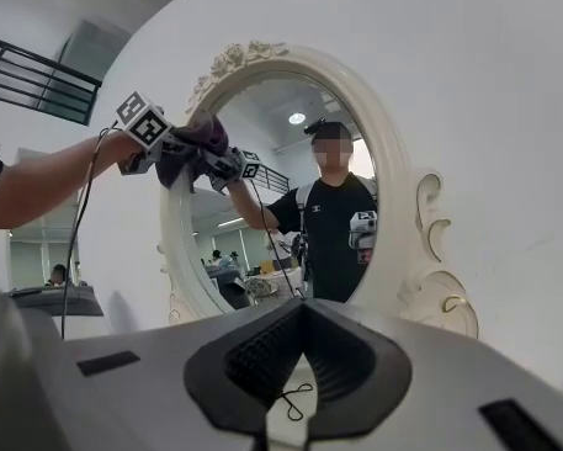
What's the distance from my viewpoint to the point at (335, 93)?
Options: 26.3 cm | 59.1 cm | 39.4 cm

26.3 cm

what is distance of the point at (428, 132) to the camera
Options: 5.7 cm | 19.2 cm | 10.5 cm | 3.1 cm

19.2 cm

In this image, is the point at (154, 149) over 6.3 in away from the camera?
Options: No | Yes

Yes

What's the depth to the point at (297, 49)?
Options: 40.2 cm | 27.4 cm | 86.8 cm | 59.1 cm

27.4 cm

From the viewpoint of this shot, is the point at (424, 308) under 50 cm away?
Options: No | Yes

Yes

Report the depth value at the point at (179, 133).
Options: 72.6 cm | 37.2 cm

37.2 cm

